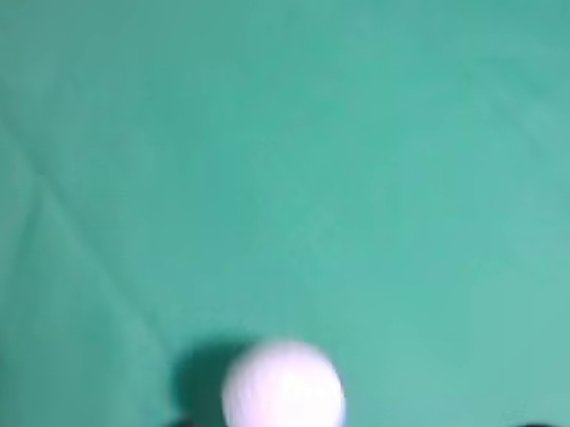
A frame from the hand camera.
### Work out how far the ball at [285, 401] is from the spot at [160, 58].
19.3 centimeters.

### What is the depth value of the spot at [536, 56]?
38.2 centimeters.

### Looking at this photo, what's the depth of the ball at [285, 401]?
29.0 centimeters.

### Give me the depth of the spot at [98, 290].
36.9 centimeters.

